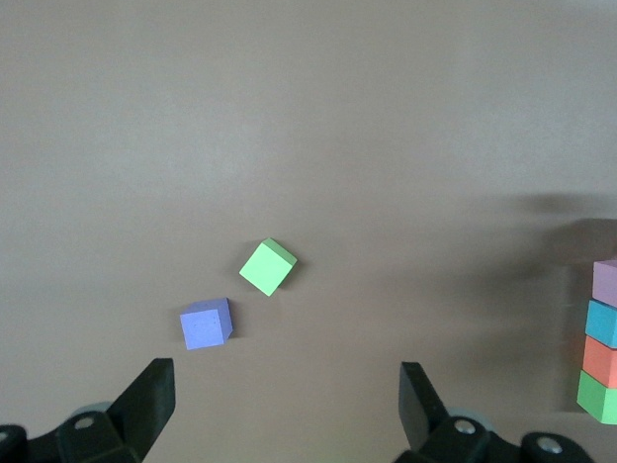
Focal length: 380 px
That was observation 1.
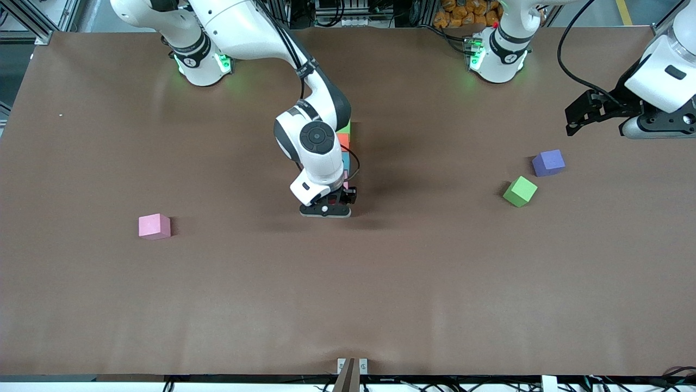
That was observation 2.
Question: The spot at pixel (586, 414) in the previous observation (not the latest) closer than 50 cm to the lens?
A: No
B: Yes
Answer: A: No

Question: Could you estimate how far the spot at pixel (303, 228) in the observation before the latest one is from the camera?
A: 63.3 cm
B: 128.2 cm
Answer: A: 63.3 cm

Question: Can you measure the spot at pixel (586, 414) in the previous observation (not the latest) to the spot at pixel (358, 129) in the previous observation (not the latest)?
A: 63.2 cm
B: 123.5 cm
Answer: A: 63.2 cm

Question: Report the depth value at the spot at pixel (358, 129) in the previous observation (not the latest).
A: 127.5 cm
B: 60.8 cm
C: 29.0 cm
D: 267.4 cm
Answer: B: 60.8 cm

